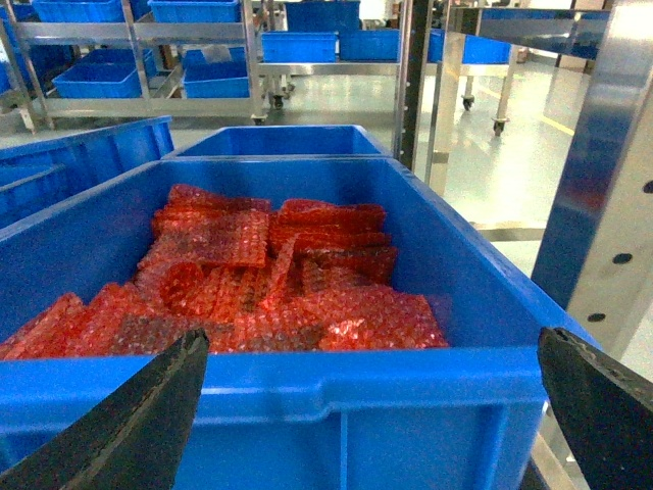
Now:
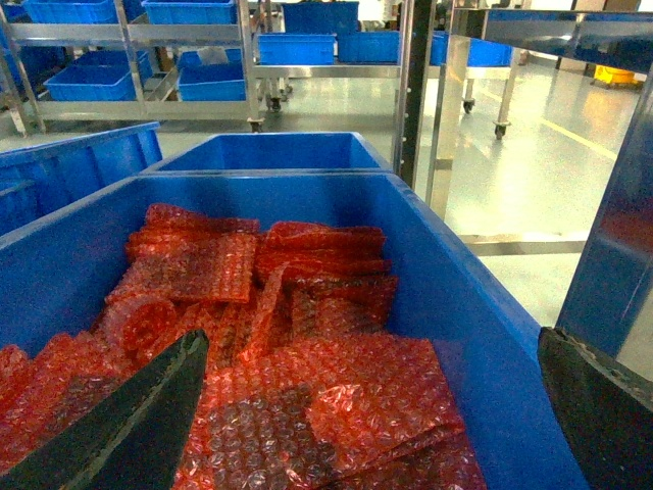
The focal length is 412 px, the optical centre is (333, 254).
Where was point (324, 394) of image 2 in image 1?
[335, 327]
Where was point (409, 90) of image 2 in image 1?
[408, 84]
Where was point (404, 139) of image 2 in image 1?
[403, 130]
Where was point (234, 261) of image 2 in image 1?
[250, 233]
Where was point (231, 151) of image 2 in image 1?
[241, 141]
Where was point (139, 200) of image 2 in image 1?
[161, 182]
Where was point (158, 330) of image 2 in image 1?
[187, 287]
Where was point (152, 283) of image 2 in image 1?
[178, 251]
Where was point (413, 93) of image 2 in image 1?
[412, 87]
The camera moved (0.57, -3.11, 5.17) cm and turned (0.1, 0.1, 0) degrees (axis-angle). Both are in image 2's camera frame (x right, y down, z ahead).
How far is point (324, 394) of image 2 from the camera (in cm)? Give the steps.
Match in image 1: (335, 327)
Lens distortion: small
With the camera's turn undone = (335, 327) rotated by (-0.1, -0.1, 0) degrees = (334, 328)
Disparity in y = 328 - 394 = -66 px
Pixels from centre = 328 - 254 = 74 px
Depth = (focal length * move down - pixels from centre * move ahead) / disparity = (412 * (-3.11) - 74 * 5.17) / (-66) = (-1281.32 - 382.58) / (-66) = -1663.9 / (-66) = 25.2 cm
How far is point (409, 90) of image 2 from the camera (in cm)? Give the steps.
Match in image 1: (408, 84)
Lens distortion: small
With the camera's turn undone = (408, 84) rotated by (-0.1, -0.1, 0) degrees = (407, 85)
Disparity in y = 85 - 90 = -5 px, too small to triangulate
Depth by eye ≈ 77.2 cm
